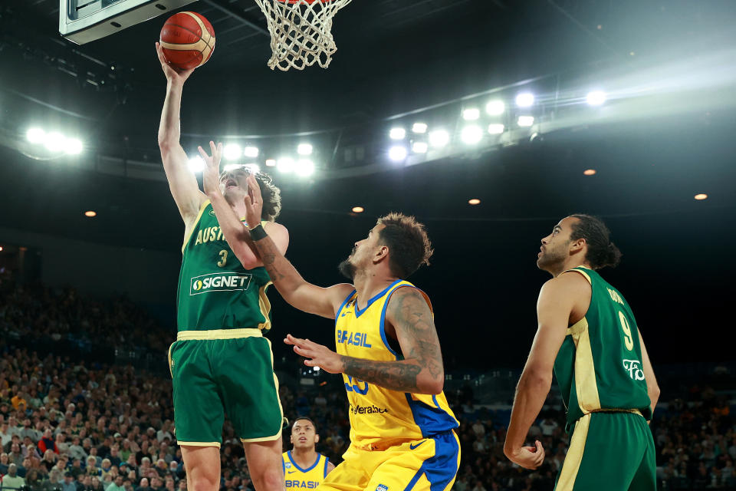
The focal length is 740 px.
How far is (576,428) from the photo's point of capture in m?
3.50

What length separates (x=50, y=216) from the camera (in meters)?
19.7

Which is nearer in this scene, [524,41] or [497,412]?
[524,41]

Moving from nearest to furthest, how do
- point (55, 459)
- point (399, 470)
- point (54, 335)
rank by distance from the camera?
point (399, 470) < point (55, 459) < point (54, 335)

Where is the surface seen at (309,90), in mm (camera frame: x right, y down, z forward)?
(-1356, -3591, 17047)

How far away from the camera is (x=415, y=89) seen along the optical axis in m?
16.3

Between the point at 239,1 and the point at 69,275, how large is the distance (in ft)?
37.0

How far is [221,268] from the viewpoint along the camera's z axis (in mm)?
4199

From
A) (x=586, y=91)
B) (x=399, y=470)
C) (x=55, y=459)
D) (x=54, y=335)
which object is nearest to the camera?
(x=399, y=470)

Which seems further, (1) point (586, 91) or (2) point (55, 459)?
(1) point (586, 91)

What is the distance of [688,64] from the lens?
12.5 m

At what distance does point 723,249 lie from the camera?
62.7ft

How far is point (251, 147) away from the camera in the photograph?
16125mm

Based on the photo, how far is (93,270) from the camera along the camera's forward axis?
21812 millimetres

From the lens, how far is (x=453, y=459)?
11.3ft

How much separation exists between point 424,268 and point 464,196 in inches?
203

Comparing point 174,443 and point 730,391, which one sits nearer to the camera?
point 174,443

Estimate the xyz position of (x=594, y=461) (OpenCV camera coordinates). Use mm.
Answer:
(1026, 977, 3338)

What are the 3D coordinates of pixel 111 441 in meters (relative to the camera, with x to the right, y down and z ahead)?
(-4.47, 3.42, 12.86)

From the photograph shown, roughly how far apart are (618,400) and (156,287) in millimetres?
20828

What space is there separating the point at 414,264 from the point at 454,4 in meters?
11.2

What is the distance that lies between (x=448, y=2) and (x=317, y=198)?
19.3 feet

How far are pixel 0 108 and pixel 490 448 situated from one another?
12.6 m
